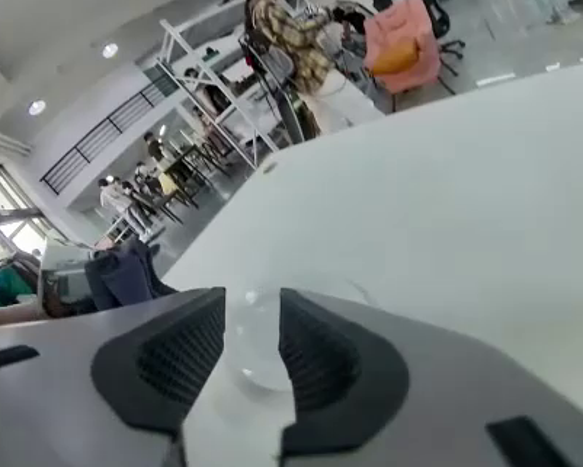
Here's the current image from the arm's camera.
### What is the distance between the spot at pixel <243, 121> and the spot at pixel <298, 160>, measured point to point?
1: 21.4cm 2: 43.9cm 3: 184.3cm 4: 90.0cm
3

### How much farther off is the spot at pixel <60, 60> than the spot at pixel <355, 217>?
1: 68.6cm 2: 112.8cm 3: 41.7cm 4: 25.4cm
1

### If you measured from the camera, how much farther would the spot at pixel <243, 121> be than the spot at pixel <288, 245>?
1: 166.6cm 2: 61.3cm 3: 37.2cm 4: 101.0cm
1

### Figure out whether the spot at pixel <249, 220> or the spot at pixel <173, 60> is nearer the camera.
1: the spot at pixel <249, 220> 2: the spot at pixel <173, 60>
1

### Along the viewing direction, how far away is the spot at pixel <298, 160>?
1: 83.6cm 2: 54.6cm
2

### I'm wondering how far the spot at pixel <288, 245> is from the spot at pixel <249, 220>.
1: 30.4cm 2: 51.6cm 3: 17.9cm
3

